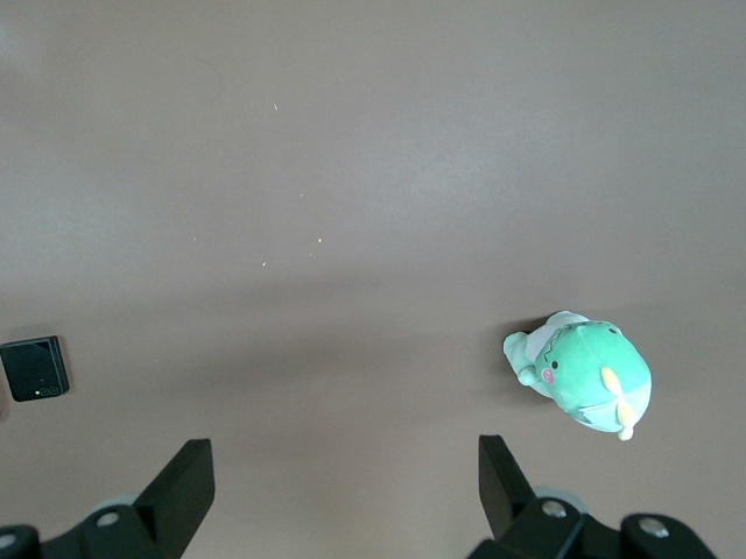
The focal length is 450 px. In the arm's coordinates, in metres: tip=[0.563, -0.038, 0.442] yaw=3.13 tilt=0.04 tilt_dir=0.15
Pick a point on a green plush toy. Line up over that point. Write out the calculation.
Green plush toy: at (578, 361)
Going straight down, the gripper lands at: (377, 285)
Offset right in the image ≈ 0.201 m
Offset up in the image ≈ -0.054 m
Image right, in the arm's axes = (cos(yaw), sin(yaw)) = (cos(3.13), sin(3.13)) = (-1.000, 0.012)
Image up, in the arm's axes = (-sin(yaw), cos(yaw)) = (-0.012, -1.000)
Move = offset right * image right + offset up * image up = 0.201 * (-1.000, 0.012) + (-0.054) * (-0.012, -1.000) = (-0.200, 0.056) m
New position = tip + move = (0.563, -0.038) + (-0.200, 0.056) = (0.363, 0.018) m
Distance to move = sqrt((-0.200)^2 + 0.056^2) = 0.208 m
Lined up before moving (within 0.02 m)? 0.208 >= 0.02, so no
